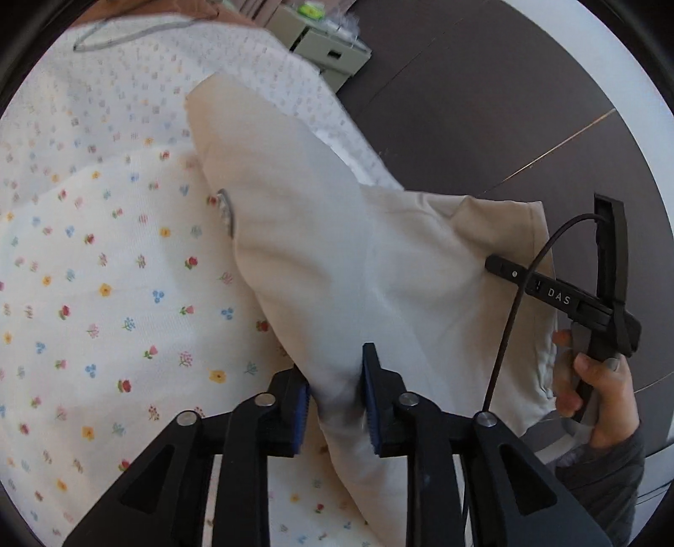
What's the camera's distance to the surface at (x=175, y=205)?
15.0 centimetres
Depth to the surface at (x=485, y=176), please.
85.8 centimetres
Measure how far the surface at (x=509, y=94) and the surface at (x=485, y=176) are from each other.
39.0 centimetres
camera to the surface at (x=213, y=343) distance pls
13.7 centimetres
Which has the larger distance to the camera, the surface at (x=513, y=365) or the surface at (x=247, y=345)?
The surface at (x=513, y=365)
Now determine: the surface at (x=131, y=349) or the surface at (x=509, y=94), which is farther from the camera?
The surface at (x=509, y=94)
